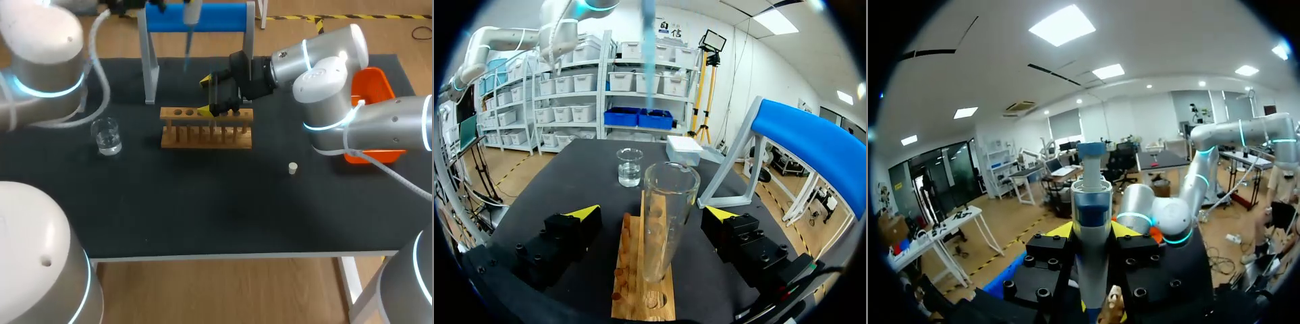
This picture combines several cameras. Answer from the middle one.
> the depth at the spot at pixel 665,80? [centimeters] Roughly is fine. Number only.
146
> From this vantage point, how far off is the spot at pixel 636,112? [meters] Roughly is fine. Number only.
2.04
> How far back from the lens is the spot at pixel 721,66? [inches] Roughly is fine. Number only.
72
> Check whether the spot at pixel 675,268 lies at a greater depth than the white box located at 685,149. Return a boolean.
False
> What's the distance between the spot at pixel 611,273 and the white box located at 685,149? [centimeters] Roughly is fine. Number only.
40
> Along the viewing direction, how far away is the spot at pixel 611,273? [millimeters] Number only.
157
